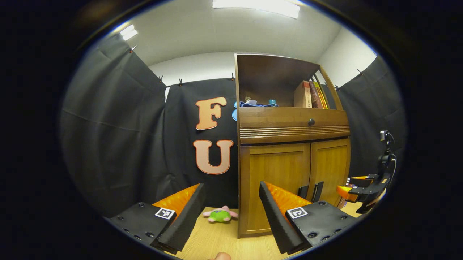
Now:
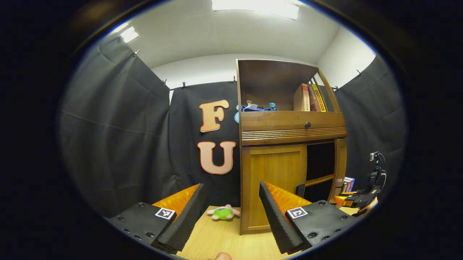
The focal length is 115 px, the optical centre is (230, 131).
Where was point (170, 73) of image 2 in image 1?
[168, 71]
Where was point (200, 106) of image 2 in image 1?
[197, 103]
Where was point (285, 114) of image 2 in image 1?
[286, 110]
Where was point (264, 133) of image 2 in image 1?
[265, 130]
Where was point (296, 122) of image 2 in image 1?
[298, 119]
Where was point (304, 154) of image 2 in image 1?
[307, 153]
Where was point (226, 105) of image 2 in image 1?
[224, 102]
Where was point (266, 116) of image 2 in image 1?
[266, 112]
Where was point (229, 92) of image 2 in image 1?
[227, 90]
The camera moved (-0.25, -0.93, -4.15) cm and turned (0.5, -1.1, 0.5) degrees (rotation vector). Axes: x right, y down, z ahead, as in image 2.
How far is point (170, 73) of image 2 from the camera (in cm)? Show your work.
Match in image 1: (168, 71)
Lens distortion: too large to triangulate
Depth ≈ 169.5 cm
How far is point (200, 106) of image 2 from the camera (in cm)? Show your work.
Match in image 1: (197, 103)
Lens distortion: too large to triangulate
Depth ≈ 106.3 cm
